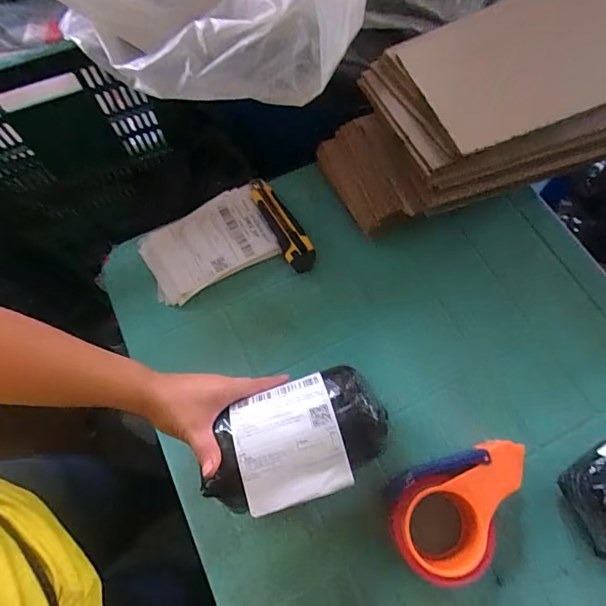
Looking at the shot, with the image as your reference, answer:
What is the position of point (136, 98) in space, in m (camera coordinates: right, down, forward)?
(-0.232, -0.284, 0.590)

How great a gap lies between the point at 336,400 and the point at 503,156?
12.81 inches

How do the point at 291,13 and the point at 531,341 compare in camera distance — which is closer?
the point at 291,13

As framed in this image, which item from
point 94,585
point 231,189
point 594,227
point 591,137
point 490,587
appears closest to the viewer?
point 94,585

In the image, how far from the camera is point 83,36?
486 millimetres

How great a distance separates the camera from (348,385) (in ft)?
1.404

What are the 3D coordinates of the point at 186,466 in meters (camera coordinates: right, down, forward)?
(-0.132, 0.186, 0.483)

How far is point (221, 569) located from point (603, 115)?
0.656 metres

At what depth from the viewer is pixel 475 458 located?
437 millimetres

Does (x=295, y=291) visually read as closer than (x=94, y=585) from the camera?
No

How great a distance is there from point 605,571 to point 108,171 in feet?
2.719

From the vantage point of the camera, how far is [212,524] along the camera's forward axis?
46.4cm

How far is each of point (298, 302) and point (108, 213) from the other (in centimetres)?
41.2

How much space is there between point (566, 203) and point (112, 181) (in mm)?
911

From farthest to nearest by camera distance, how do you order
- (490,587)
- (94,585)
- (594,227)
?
1. (594,227)
2. (490,587)
3. (94,585)

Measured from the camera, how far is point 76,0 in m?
0.459

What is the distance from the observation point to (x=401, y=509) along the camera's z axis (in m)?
0.427

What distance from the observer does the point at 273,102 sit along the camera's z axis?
1.519ft

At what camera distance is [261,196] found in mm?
597

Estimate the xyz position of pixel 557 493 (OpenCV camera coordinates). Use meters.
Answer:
(0.282, 0.211, 0.470)

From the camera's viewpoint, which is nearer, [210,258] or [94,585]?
[94,585]

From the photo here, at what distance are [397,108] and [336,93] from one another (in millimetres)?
129

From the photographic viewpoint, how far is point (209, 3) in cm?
44.0
